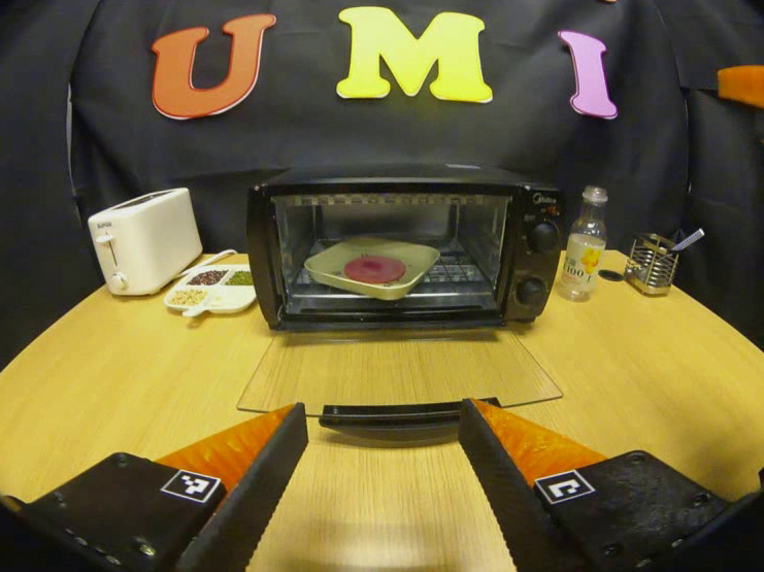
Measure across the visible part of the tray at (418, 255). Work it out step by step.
Physical span ≈ 14.8 cm
Edge pixels: (309, 257), (422, 275)
Apparent span = √((422 - 309)² + (275 - 257)²) = 114 px
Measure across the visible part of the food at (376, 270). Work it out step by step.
Physical span ≈ 7.5 cm
Edge pixels: (343, 270), (405, 270)
Apparent span = 405 - 343 = 62 px
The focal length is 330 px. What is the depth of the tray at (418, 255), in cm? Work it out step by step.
Depth = focal length × physical span / apparent span = 330 × 14.8 / 114 = 42.8 cm
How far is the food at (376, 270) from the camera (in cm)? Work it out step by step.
Depth = focal length × physical span / apparent span = 330 × 7.5 / 62 = 39.9 cm
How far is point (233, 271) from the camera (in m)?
0.510
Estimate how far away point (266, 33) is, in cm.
49.6
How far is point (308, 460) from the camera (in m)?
0.208
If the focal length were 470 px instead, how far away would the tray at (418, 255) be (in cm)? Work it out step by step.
Depth = focal length × physical span / apparent span = 470 × 14.8 / 114 = 61.0 cm
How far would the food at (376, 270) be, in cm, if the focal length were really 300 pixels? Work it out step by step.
Depth = focal length × physical span / apparent span = 300 × 7.5 / 62 = 36.3 cm
